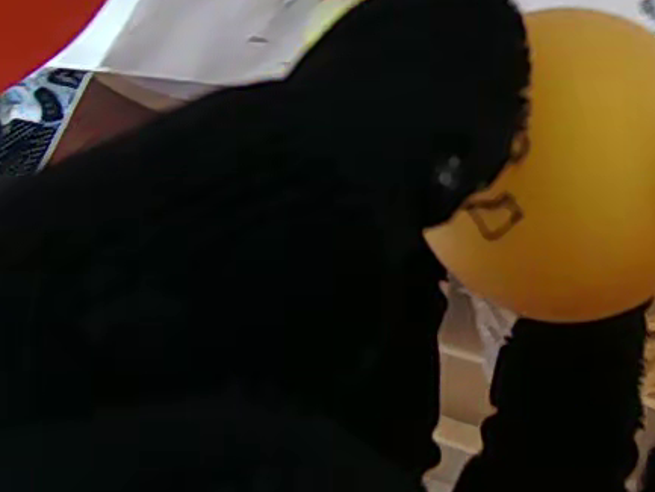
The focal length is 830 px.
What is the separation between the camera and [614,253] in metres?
0.106

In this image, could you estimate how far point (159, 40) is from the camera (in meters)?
0.651

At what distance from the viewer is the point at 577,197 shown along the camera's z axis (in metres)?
0.104

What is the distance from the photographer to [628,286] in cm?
10.9

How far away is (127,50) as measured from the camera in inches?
27.78

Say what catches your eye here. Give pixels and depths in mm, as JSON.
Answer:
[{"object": "ball", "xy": [590, 168], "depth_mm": 103}]
